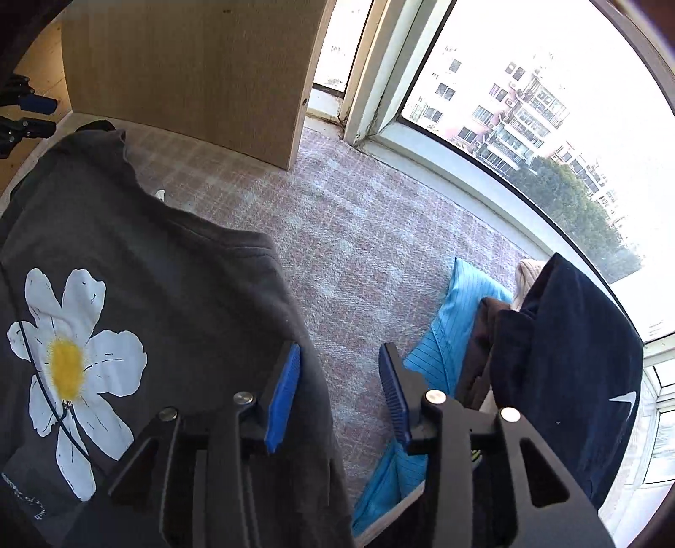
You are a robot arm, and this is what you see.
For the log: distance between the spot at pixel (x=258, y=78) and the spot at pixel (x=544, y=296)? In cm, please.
28 cm

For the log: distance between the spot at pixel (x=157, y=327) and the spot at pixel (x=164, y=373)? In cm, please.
3 cm

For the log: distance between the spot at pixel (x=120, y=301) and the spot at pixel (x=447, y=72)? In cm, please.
38 cm

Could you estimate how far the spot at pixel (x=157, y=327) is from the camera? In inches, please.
6 in

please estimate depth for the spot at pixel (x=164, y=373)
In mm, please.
140 mm

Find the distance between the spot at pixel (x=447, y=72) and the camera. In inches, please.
8 in

